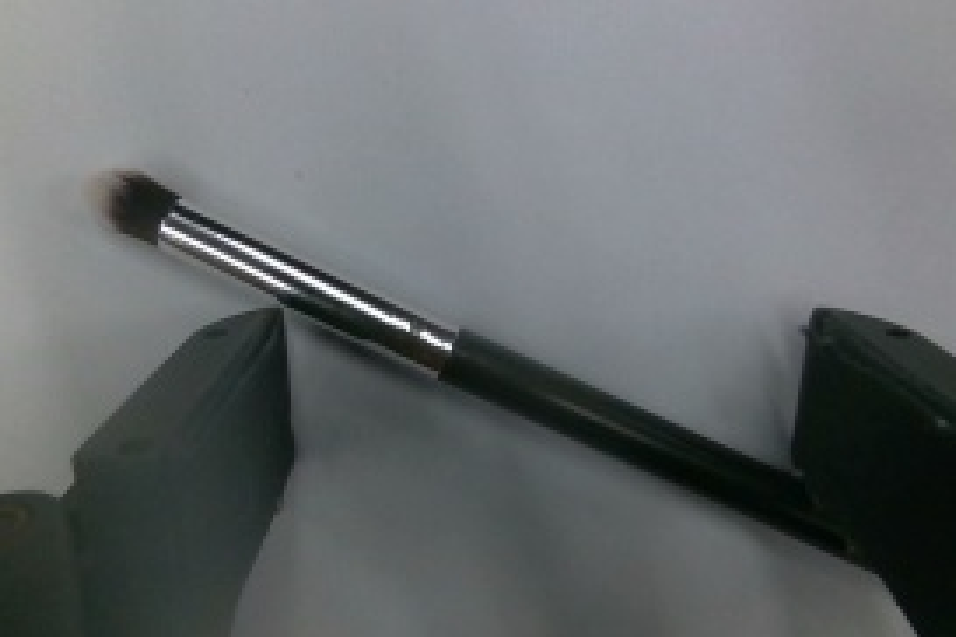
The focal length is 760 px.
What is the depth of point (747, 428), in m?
0.104
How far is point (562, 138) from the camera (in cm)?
10.4
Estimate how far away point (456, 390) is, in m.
0.104
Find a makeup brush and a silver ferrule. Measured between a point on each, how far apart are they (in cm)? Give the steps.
Makeup brush: at (148, 211), depth ≈ 9.9 cm
Silver ferrule: at (358, 316), depth ≈ 10.0 cm
Gap in the image plane ≈ 3.1 cm
Depth gap = 10.0 - 9.9 = 0.1 cm
Total distance = sqrt(gap in the image plane^2 + depth gap^2) = sqrt(3.1^2 + 0.1^2) = 3.1 cm
